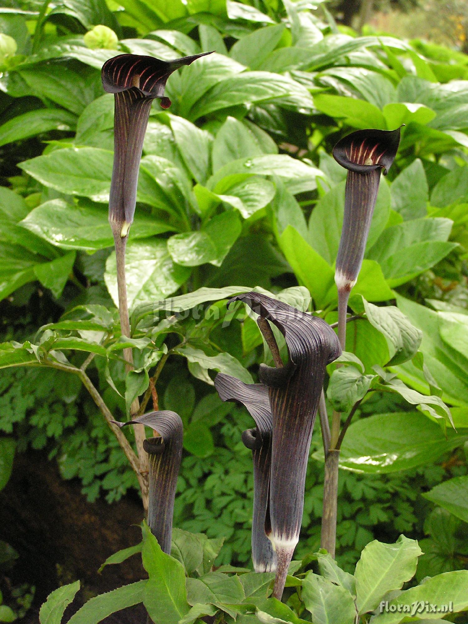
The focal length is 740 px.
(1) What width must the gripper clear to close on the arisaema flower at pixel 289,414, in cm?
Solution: 5.3 centimetres.
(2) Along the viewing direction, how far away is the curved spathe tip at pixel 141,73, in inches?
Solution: 17.9 inches.
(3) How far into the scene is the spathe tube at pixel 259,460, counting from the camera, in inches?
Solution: 18.7 inches.
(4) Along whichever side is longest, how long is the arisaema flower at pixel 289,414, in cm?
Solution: 16.2 centimetres.
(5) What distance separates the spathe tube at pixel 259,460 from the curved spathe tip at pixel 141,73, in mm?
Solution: 255 millimetres.
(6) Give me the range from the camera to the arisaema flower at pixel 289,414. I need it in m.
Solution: 0.415 metres.
